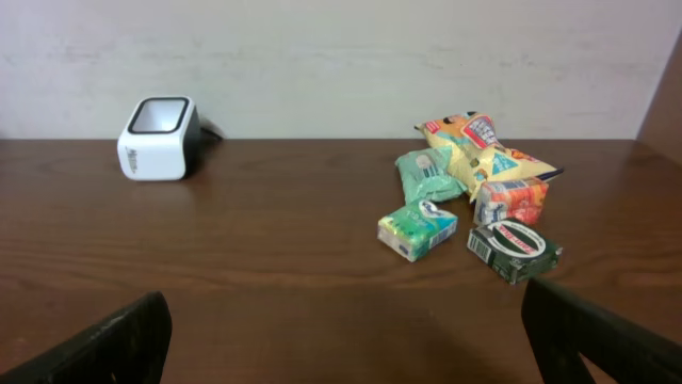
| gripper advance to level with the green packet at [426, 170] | 344 millimeters |
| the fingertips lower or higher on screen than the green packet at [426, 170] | Lower |
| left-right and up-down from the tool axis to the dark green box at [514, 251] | Right by 166 millimeters / down by 117 millimeters |
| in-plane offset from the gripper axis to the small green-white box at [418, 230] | Right by 79 millimeters / down by 109 millimeters |
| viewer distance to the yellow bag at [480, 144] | 468 millimeters |
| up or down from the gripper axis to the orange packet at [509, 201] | Down |
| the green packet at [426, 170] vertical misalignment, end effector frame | Down by 89 millimeters |
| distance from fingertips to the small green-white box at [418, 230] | 264 millimeters |
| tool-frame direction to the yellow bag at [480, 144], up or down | Down |
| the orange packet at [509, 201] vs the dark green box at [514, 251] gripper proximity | The dark green box |
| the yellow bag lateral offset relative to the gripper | Right by 190 millimeters |
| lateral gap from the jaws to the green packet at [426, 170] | Right by 111 millimeters |
